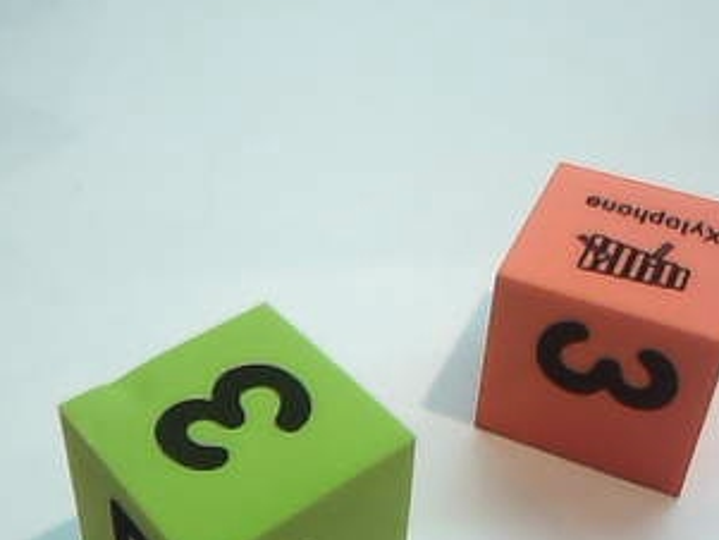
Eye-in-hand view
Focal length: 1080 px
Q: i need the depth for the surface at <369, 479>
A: About 202 mm
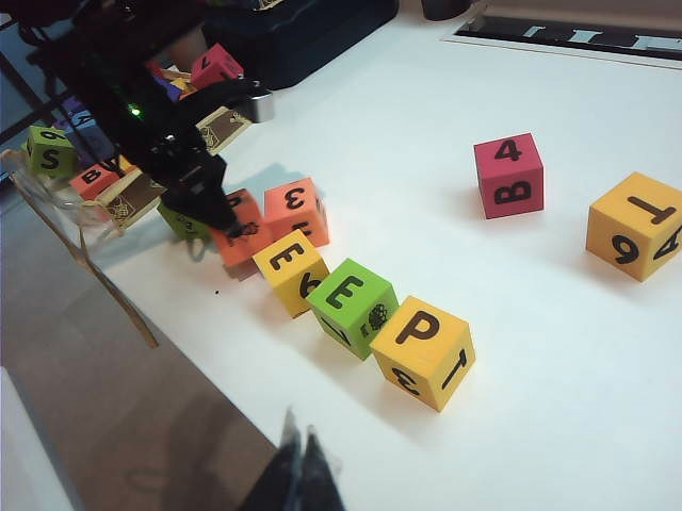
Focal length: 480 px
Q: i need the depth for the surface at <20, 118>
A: About 2533 mm
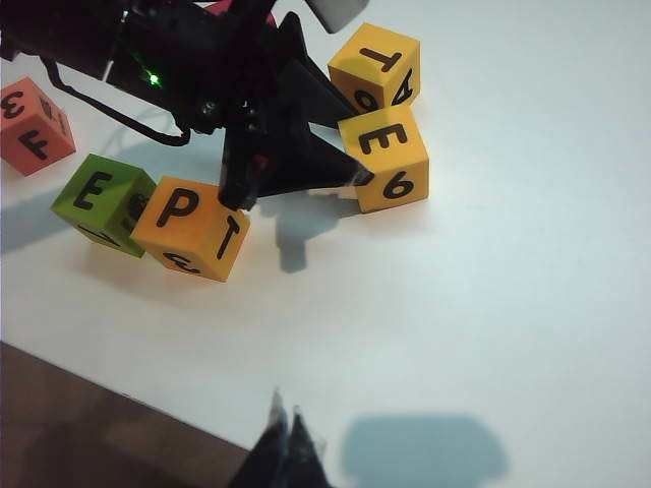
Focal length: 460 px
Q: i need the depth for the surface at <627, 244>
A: About 296 mm
